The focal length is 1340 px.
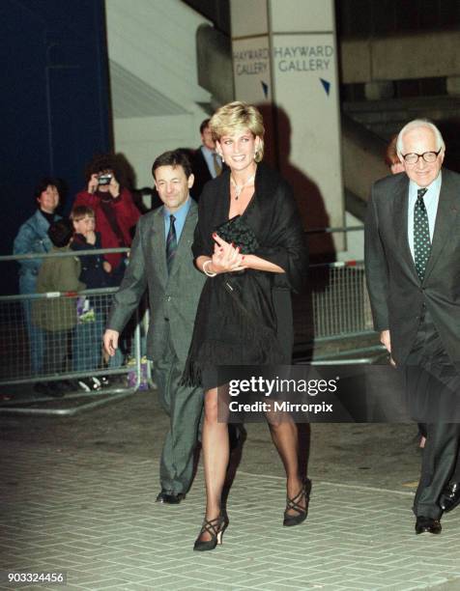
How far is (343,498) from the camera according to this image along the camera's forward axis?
7.46 meters

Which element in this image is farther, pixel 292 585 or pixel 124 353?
pixel 124 353

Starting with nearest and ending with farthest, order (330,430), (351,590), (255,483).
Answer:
(351,590) → (255,483) → (330,430)

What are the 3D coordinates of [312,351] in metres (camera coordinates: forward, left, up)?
(12.69, -0.78, -0.53)

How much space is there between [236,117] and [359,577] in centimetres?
227

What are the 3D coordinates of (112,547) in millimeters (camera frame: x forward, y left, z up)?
(6578, 577, -1238)

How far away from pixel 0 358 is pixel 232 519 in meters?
4.33

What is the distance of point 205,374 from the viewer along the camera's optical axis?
6539 mm

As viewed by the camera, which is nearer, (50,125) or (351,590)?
(351,590)

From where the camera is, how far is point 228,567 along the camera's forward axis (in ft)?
20.1

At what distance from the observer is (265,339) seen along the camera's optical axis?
6.54 meters

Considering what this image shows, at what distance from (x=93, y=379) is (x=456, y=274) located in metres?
5.60

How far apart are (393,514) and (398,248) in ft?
4.72

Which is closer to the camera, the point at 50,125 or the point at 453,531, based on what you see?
the point at 453,531

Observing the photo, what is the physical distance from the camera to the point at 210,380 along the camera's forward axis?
654 centimetres

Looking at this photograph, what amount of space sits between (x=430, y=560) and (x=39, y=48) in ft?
40.0

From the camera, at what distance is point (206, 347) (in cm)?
656

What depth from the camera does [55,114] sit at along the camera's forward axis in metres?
17.1

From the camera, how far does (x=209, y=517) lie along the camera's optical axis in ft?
21.2

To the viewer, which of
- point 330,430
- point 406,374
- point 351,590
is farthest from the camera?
point 330,430

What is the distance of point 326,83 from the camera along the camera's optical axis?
16969 mm

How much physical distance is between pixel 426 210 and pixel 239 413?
4.53ft

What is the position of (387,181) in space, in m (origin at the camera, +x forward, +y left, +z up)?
(6.78, -0.80, 0.58)
